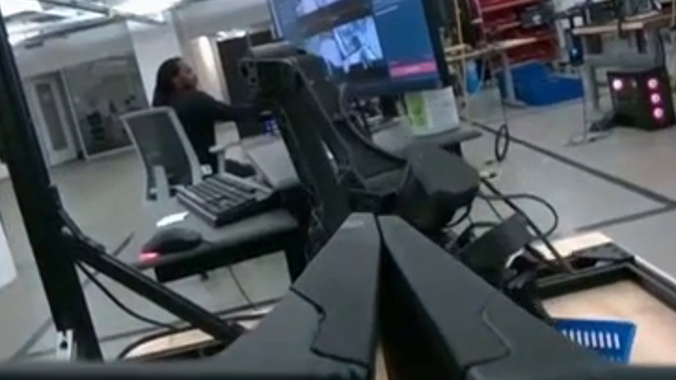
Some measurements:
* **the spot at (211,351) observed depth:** 2.8 ft
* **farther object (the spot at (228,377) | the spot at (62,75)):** the spot at (62,75)
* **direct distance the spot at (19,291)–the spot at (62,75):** 6.8 ft
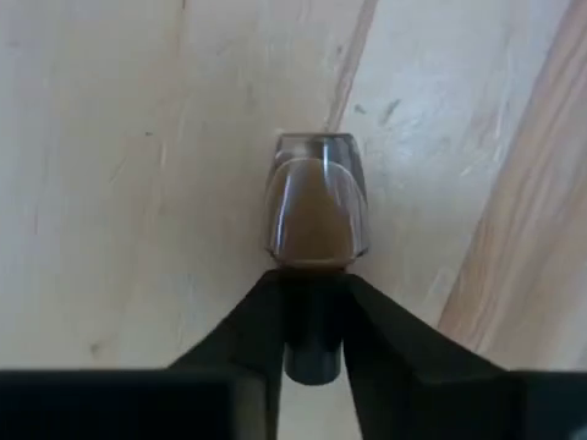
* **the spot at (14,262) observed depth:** 0.3 ft
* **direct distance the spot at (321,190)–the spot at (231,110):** 0.1 ft
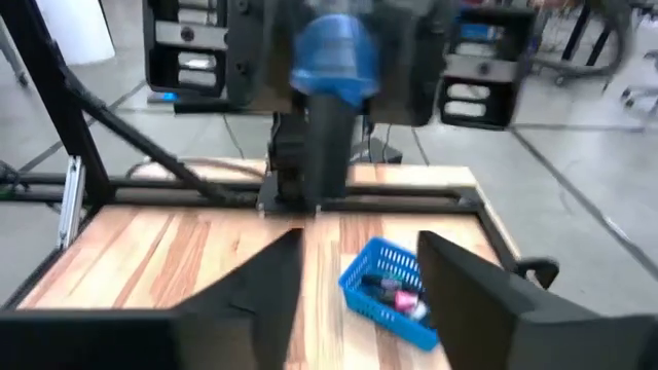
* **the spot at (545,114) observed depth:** 10.8 ft
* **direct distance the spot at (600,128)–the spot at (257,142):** 10.3 ft
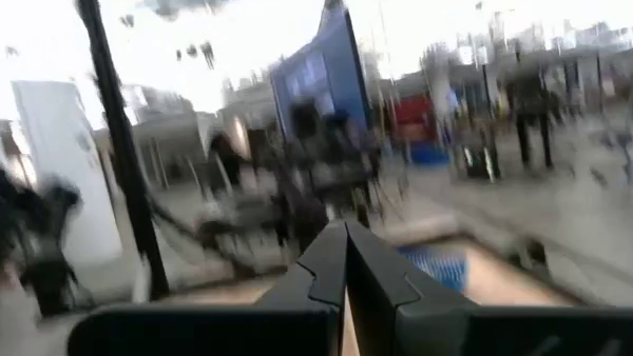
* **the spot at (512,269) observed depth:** 2.1 ft
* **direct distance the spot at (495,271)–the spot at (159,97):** 16.4 ft
